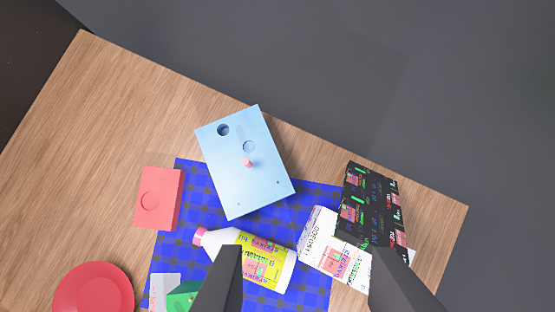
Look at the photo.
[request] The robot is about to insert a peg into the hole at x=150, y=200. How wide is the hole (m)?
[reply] Approximately 0.035 meters.
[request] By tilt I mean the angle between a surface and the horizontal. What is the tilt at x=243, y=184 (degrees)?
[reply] Approximately 0°.
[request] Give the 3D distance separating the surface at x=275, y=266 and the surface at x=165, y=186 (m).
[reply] Approximately 0.235 meters.
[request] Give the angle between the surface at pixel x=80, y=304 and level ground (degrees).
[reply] Approximately 2°.
